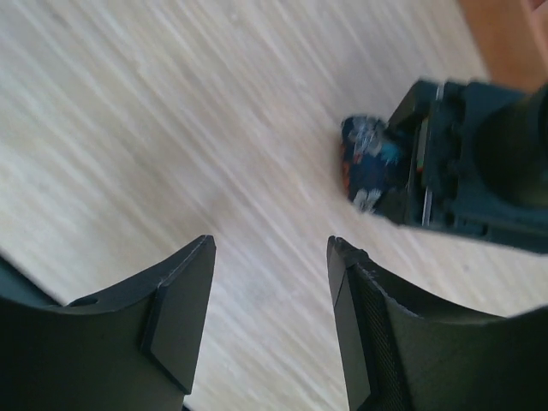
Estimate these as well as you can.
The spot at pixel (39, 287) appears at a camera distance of 0.20 meters.
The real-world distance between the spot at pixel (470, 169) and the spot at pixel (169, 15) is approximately 0.20 meters.
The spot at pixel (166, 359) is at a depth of 0.08 meters.
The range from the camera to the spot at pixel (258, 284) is 0.24 meters.
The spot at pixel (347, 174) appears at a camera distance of 0.23 meters.
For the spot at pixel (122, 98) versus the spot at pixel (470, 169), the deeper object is the spot at pixel (122, 98).
